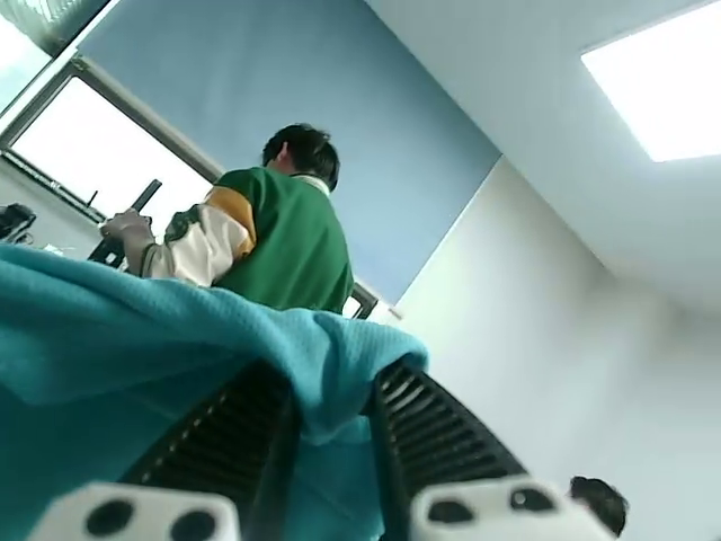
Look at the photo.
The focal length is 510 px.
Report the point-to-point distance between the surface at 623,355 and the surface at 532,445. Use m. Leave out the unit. 0.77
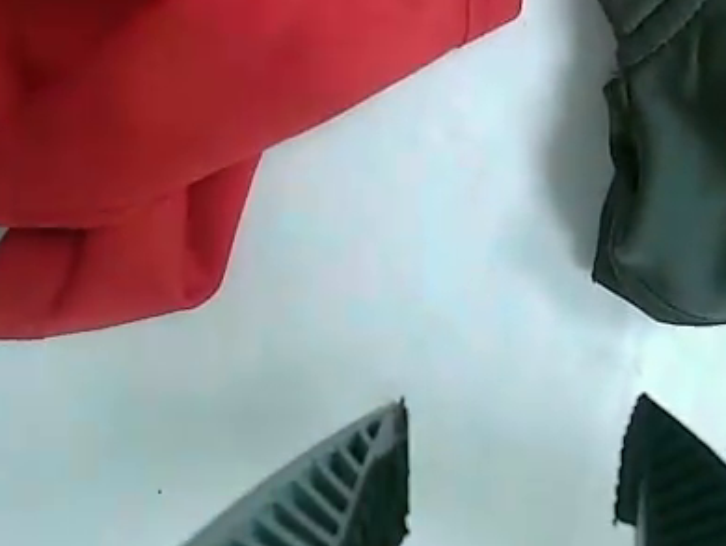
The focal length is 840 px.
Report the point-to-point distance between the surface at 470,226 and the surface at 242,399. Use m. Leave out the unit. 0.08
